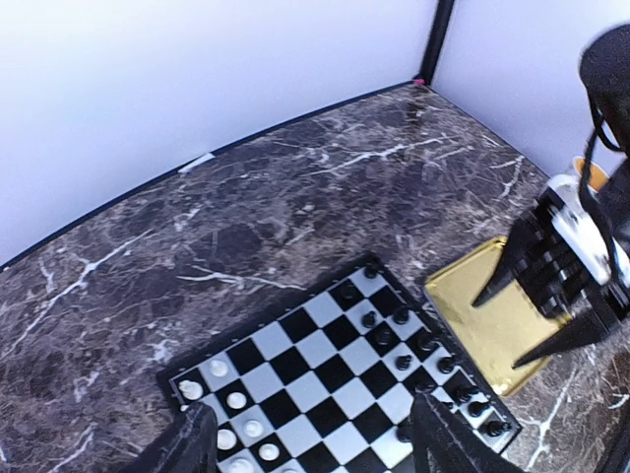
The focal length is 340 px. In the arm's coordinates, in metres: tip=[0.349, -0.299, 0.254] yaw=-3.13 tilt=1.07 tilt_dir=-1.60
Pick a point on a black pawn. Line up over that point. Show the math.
Black pawn: pixel (404, 362)
Spot straight below the gripper: (297, 444)
Gap right in the picture ≈ 0.107 m
Gap up in the picture ≈ 0.077 m
Picture right, in the arm's axes = (cos(yaw), sin(yaw)) = (cos(-3.13), sin(-3.13)) = (-1.000, -0.012)
Picture up, in the arm's axes = (-sin(yaw), cos(yaw)) = (0.012, -1.000)
Move = gap right · picture right + gap up · picture up = 0.107 · (-1.000, -0.012) + 0.077 · (0.012, -1.000) = (-0.106, -0.078) m
Target = tip + move = (0.349, -0.299) + (-0.106, -0.078) = (0.243, -0.377) m
Length of the move = √((-0.106)² + (-0.078)²) = 0.132 m
Lined up before the move (within 0.02 m)? 0.132 ≥ 0.02, so no
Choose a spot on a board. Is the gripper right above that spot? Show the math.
Board: pixel (313, 365)
Spot straight below the gripper: (297, 444)
Gap right in the picture ≈ 0.017 m
Gap up in the picture ≈ 0.080 m
Picture right, in the arm's axes = (cos(yaw), sin(yaw)) = (cos(-3.13), sin(-3.13)) = (-1.000, -0.012)
Picture up, in the arm's axes = (-sin(yaw), cos(yaw)) = (0.012, -1.000)
Move = gap right · picture right + gap up · picture up = 0.017 · (-1.000, -0.012) + 0.080 · (0.012, -1.000) = (-0.016, -0.080) m
Target = tip + move = (0.349, -0.299) + (-0.016, -0.080) = (0.333, -0.379) m
Length of the move = √((-0.016)² + (-0.080)²) = 0.082 m
Lined up (within 0.02 m)? 0.082 ≥ 0.02, so no
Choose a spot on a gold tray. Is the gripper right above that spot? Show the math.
Gold tray: pixel (499, 330)
Spot straight below the gripper: (297, 444)
Gap right in the picture ≈ 0.248 m
Gap up in the picture ≈ 0.111 m
Picture right, in the arm's axes = (cos(yaw), sin(yaw)) = (cos(-3.13), sin(-3.13)) = (-1.000, -0.012)
Picture up, in the arm's axes = (-sin(yaw), cos(yaw)) = (0.012, -1.000)
Move = gap right · picture right + gap up · picture up = 0.248 · (-1.000, -0.012) + 0.111 · (0.012, -1.000) = (-0.247, -0.114) m
Target = tip + move = (0.349, -0.299) + (-0.247, -0.114) = (0.102, -0.413) m
Length of the move = √((-0.247)² + (-0.114)²) = 0.272 m
Lined up (within 0.02 m)? 0.272 ≥ 0.02, so no
